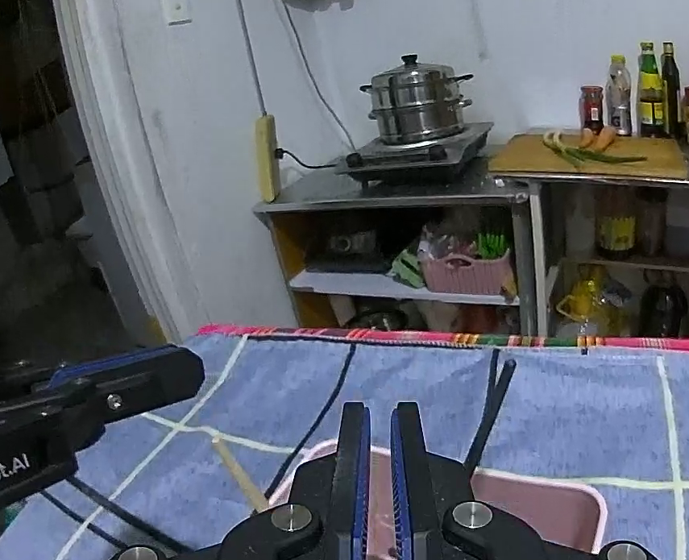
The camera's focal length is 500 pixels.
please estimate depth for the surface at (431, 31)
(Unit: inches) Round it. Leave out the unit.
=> 54
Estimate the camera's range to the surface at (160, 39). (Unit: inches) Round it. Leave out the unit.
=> 41
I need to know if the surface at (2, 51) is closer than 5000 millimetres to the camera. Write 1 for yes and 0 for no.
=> 1
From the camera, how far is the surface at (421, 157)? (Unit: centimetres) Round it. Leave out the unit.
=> 113
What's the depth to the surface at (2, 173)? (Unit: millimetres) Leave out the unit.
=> 2098
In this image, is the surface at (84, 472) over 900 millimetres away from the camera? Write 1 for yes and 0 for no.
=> 0
